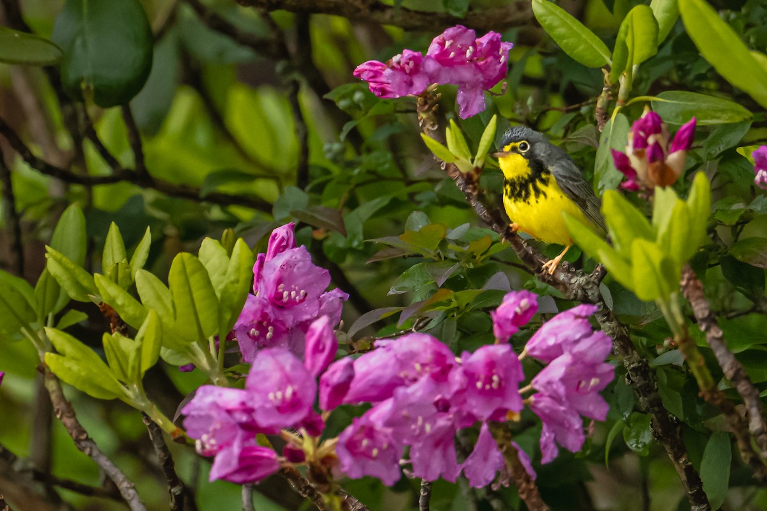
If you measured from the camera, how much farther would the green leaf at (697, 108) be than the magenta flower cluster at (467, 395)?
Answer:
15.2 centimeters.
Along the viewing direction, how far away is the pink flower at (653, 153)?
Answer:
67.1 centimeters.
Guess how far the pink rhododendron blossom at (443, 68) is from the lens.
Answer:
84.4 centimeters.
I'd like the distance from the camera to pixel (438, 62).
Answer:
83.8 centimeters.
